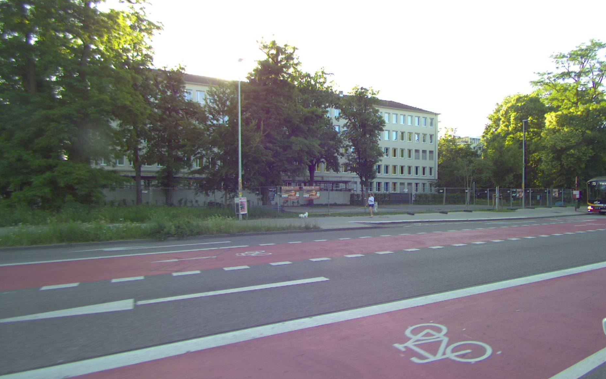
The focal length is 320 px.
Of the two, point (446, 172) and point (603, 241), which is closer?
point (603, 241)

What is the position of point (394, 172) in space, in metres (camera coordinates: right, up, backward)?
(17.85, 3.12, -62.77)

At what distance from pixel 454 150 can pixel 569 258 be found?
2926 inches

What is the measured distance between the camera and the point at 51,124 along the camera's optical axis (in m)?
15.6

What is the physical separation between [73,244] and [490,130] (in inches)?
2896

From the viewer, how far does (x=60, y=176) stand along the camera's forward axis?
1595 cm

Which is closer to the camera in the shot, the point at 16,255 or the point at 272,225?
the point at 16,255

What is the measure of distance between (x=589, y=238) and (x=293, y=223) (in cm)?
1083

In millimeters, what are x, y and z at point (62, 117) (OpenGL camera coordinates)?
(-11797, 3363, -15946)

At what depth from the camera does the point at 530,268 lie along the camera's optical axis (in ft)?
20.7

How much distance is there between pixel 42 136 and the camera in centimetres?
1594

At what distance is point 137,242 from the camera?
35.0 ft

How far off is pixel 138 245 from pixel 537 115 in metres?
61.1

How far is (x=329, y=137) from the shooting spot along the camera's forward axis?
42.9 meters

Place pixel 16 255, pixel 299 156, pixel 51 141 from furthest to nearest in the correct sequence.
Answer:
pixel 299 156 → pixel 51 141 → pixel 16 255

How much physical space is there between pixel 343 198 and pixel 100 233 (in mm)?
38885

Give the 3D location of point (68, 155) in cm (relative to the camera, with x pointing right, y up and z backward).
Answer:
(-1367, 189, -1900)

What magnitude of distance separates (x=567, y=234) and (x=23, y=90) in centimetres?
2533

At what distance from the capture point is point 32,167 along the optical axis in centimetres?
1767

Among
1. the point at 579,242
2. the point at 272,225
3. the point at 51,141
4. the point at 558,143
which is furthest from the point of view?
the point at 558,143

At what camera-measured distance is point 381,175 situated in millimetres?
61635

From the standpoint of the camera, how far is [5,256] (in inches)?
323

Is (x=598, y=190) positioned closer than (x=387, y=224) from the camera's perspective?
No
